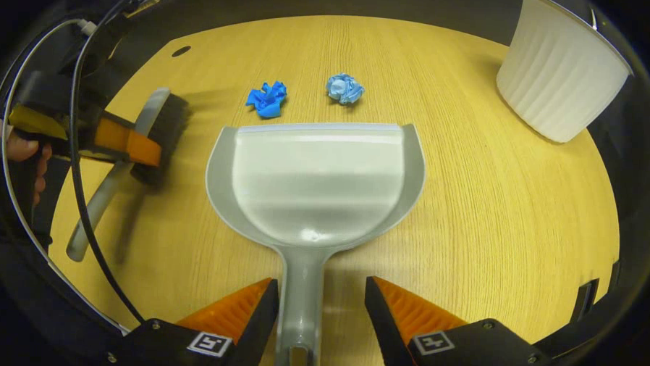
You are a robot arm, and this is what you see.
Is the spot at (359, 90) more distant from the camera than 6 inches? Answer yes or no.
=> Yes
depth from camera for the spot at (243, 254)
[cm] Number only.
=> 19.0
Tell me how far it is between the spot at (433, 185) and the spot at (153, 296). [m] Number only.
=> 0.310
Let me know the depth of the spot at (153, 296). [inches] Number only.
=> 6.6
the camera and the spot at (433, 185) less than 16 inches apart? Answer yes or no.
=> Yes
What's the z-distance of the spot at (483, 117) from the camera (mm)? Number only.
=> 250
